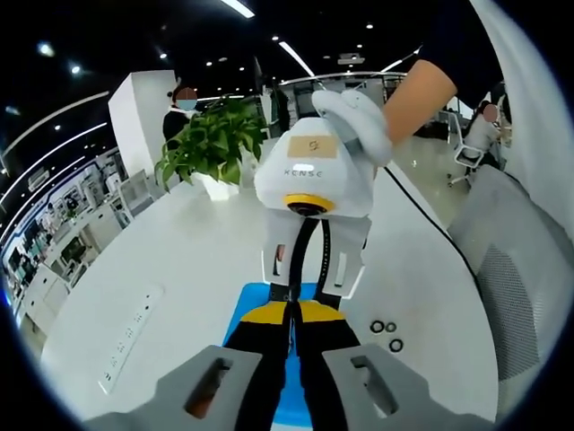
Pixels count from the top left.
### Is the surface at (393, 272) more than 400 millimetres from where the picture was taken?
No.

### What distance is the surface at (289, 145) from the camera at? Spell it out.
Ninety-one millimetres.

### Who's farther from the camera here, the surface at (229, 292) or the surface at (435, 135)?
The surface at (435, 135).

